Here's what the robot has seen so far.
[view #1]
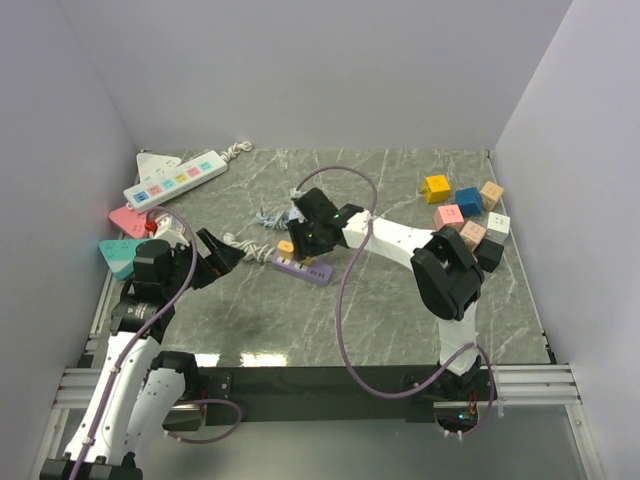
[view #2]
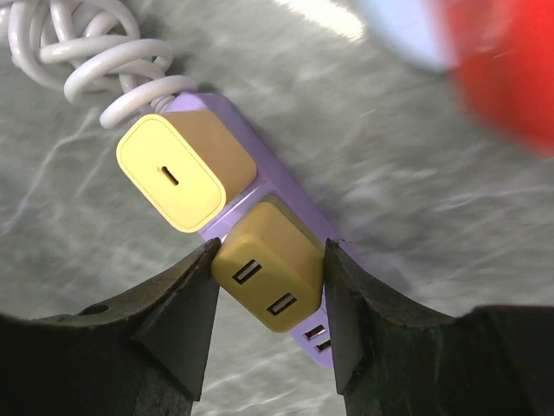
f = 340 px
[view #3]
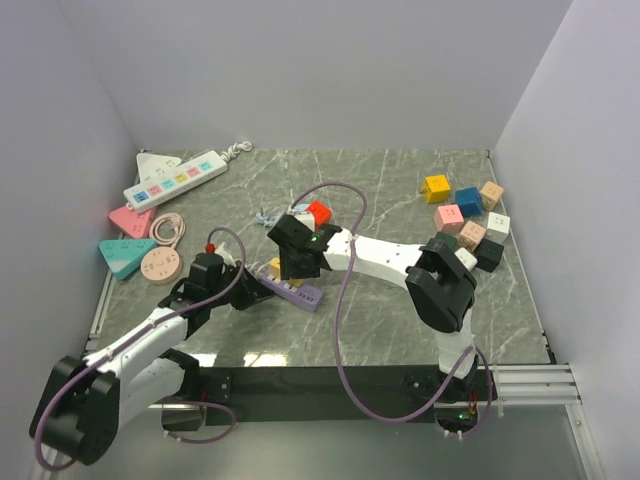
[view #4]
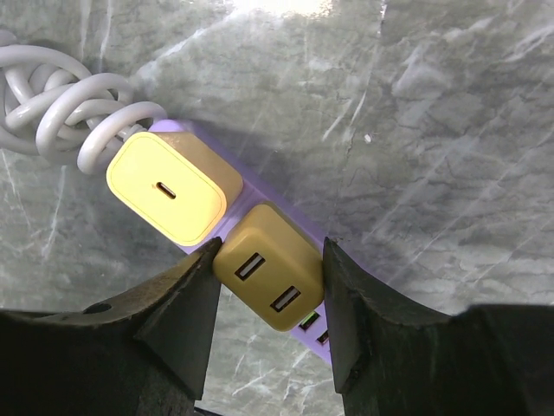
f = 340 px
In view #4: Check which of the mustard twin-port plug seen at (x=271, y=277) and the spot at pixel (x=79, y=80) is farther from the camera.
spot at pixel (x=79, y=80)

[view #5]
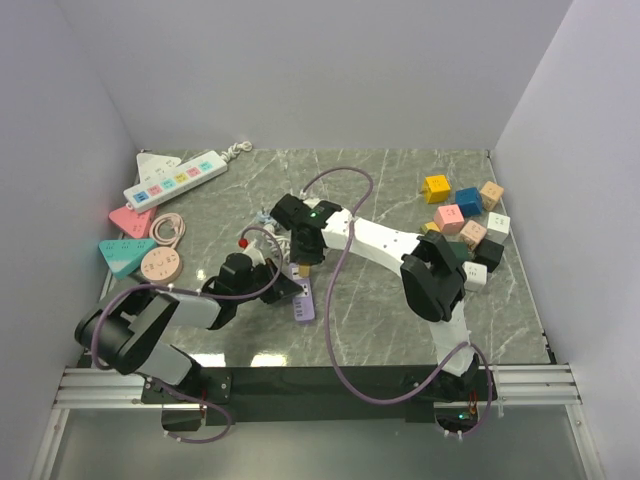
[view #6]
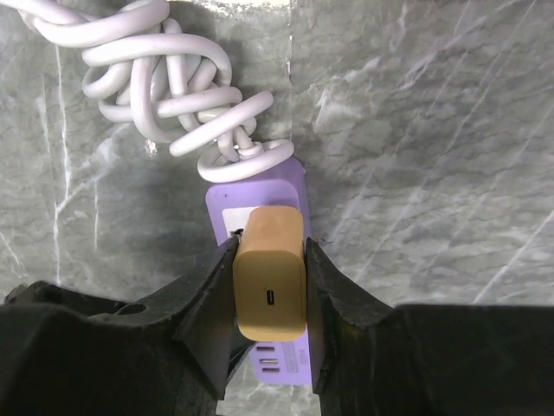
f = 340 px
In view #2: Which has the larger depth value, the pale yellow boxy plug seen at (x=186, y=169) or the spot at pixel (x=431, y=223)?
spot at pixel (x=431, y=223)

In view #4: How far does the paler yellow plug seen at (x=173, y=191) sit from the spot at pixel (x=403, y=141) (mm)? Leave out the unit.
113

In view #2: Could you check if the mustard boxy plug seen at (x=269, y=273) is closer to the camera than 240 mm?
yes

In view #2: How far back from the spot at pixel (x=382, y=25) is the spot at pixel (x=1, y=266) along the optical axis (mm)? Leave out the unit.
158

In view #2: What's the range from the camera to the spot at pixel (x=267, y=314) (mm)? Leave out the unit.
130

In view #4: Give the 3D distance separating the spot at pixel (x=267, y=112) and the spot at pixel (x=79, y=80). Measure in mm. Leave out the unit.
95

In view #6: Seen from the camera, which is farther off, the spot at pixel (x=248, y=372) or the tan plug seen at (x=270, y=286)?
spot at pixel (x=248, y=372)

